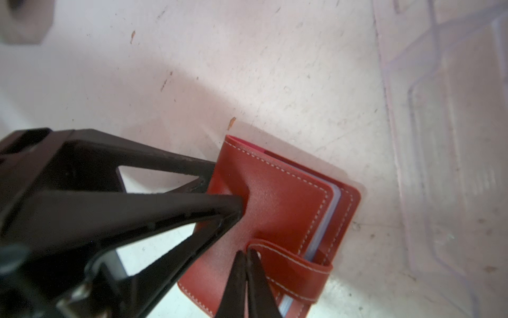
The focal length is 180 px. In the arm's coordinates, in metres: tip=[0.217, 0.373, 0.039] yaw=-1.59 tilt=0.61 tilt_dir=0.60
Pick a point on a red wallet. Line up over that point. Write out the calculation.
Red wallet: at (274, 206)
Going straight down, the gripper lands at: (257, 239)
Error right in the image ≈ 0.016 m
Error up in the image ≈ 0.025 m
Image right, in the arm's axes = (cos(yaw), sin(yaw)) = (cos(-1.59), sin(-1.59)) = (-0.019, -1.000)
Image up, in the arm's axes = (-sin(yaw), cos(yaw)) = (1.000, -0.019)
Move = error right · image right + error up · image up = 0.016 · (-0.019, -1.000) + 0.025 · (1.000, -0.019) = (0.025, -0.016) m
New position = tip + move = (0.217, 0.373) + (0.025, -0.016) = (0.242, 0.357) m
Length of the move = √(0.025² + (-0.016)²) = 0.030 m
Lined up already (within 0.02 m)? 0.030 ≥ 0.02, so no
